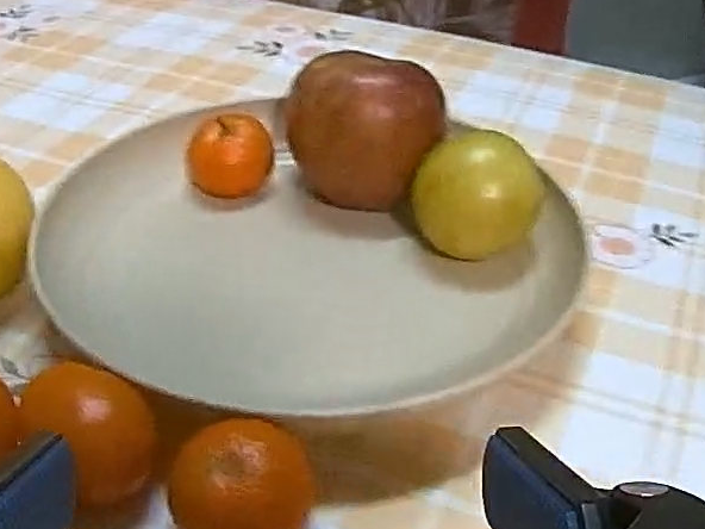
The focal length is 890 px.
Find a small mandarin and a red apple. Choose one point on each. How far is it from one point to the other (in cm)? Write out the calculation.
Small mandarin: at (229, 155), depth ≈ 35.3 cm
Red apple: at (366, 131), depth ≈ 32.8 cm
Difference across the image ≈ 5.3 cm
Depth difference = 35.3 - 32.8 = 2.5 cm
Total distance = √(difference across the image² + depth difference²) = √(5.3² + 2.5²) = 5.9 cm
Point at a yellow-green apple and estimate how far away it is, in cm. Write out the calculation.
Pixel: (476, 197)
Opposite edges: (451, 259), (502, 133)
Size in pixels = √((502 - 451)² + (259 - 133)²) = 136 px
Actual size ≈ 4.9 cm
Distance from the camera = focal length · actual size / size in pixels = 890 · 4.9 / 136 = 32.1 cm
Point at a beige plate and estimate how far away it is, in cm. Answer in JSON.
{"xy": [298, 322], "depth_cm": 30.2}
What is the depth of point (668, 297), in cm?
31.1
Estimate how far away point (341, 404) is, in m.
0.268
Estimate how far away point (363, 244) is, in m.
0.335
